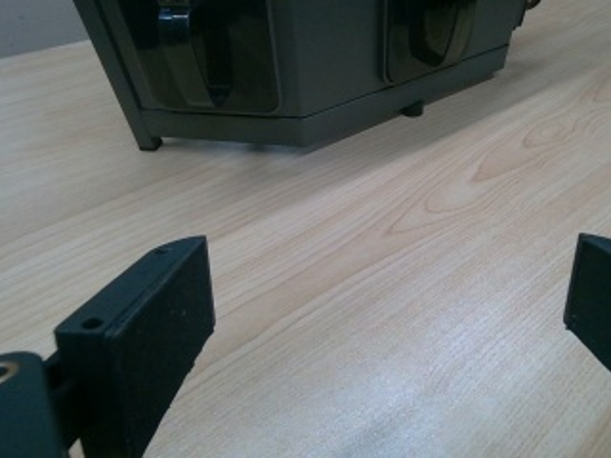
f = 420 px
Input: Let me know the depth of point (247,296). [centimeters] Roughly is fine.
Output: 15 cm
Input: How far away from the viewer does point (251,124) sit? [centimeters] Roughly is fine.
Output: 21 cm
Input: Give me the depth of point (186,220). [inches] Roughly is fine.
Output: 8 in
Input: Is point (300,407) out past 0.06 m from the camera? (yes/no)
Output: yes
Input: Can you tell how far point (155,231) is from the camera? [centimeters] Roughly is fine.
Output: 19 cm
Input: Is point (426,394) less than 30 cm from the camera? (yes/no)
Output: yes
